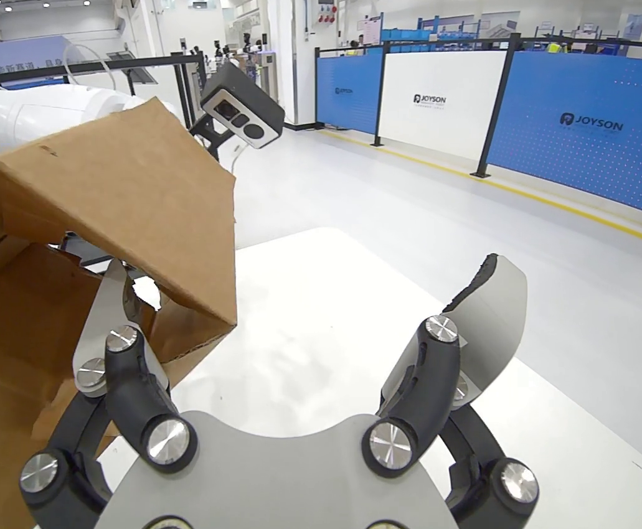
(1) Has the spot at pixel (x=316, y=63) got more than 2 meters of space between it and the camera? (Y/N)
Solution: Y
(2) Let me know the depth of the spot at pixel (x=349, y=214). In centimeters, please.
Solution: 232.4 centimeters
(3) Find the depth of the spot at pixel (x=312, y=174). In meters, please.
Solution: 3.017 meters
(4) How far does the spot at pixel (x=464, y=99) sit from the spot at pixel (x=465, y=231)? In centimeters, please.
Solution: 156.9 centimeters
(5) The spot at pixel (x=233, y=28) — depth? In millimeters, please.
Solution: 4534 millimeters
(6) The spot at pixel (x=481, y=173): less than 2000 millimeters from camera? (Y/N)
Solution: N
